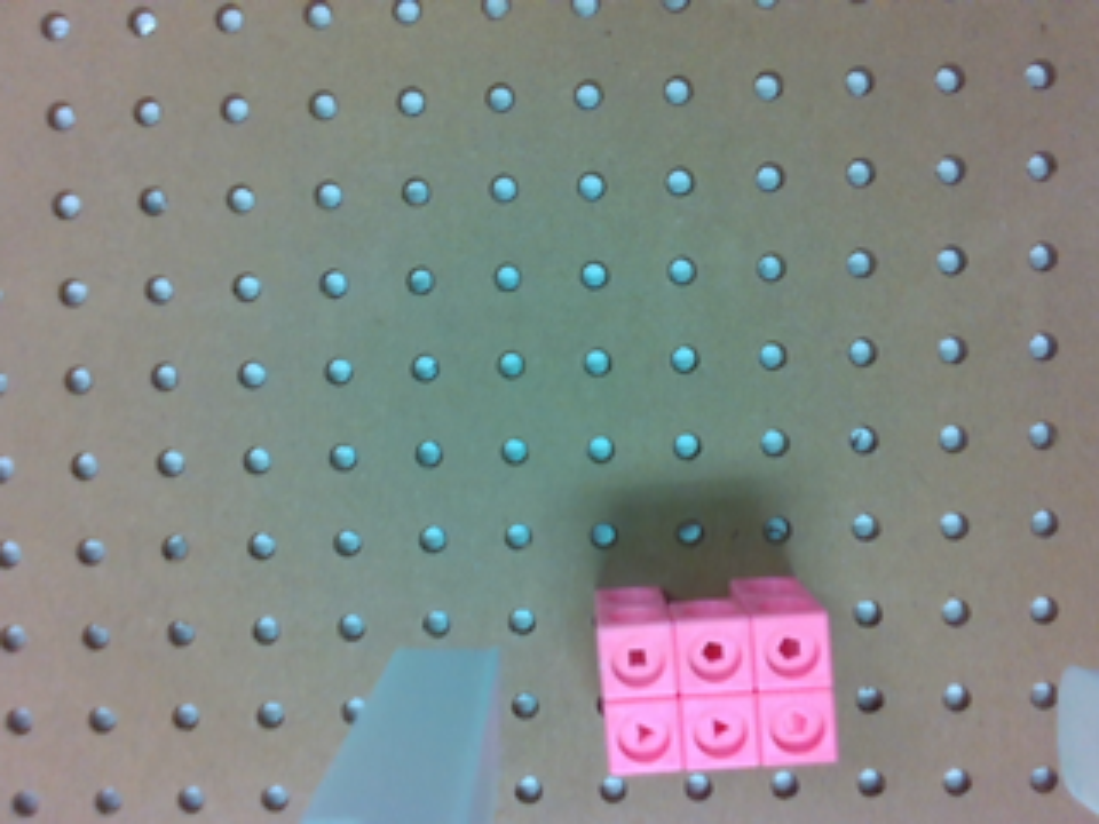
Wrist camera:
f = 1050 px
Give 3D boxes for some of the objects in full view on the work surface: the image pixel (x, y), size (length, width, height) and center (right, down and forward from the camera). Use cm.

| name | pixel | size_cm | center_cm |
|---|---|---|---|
| pink plastic block | [633, 630] | [2.1, 2.0, 4.2] | [2.3, 6.1, 29.0] |
| pink plastic block | [791, 640] | [2.2, 2.0, 4.0] | [6.2, 5.8, 29.0] |

